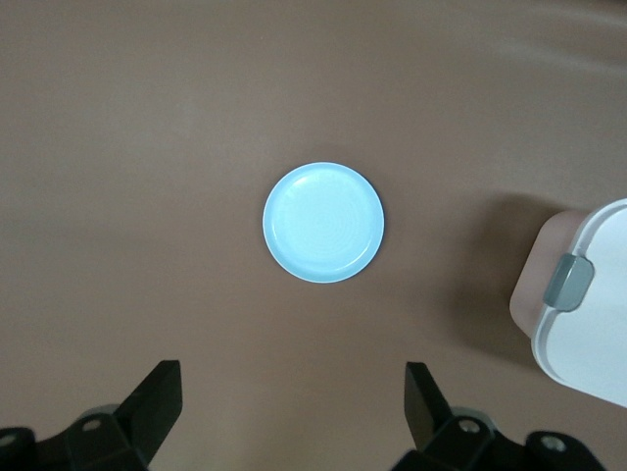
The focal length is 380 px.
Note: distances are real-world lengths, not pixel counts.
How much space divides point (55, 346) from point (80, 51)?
0.498 m

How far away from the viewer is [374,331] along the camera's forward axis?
2.038 ft

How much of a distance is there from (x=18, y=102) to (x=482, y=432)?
77.8 cm

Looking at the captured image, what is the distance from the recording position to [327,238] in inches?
23.52

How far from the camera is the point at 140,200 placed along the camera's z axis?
0.617 m

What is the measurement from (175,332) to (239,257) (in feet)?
0.571

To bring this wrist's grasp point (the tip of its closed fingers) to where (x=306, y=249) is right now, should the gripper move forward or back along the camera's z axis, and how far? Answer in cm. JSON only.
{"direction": "forward", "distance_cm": 43.8}

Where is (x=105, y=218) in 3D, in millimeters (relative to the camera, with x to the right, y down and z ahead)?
(-350, -35, 625)

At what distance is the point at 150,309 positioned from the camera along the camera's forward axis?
0.642 m

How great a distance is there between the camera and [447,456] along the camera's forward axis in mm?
90

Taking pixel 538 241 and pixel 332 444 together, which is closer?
pixel 538 241

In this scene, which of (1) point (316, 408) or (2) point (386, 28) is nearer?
(2) point (386, 28)

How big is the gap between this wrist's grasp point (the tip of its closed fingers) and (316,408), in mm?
534

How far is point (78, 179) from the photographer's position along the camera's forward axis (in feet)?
2.029

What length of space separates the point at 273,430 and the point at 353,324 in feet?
0.783

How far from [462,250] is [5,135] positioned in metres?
0.762

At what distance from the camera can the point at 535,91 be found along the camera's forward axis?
55.2 cm

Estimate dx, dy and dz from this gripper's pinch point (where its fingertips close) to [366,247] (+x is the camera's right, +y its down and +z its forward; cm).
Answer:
(8.8, -5.0, 42.4)

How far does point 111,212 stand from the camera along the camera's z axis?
24.51 inches

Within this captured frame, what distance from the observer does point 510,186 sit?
57.4 centimetres

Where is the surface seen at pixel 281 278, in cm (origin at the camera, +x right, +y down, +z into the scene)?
(-5.7, 6.2, 61.9)

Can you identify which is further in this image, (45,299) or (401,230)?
(45,299)

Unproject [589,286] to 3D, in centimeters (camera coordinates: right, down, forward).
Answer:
(31.2, 5.3, 43.1)

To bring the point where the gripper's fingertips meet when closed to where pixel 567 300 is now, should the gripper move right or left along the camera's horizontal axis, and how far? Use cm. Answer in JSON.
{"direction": "right", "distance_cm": 30.0}

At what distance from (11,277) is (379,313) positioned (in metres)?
0.634
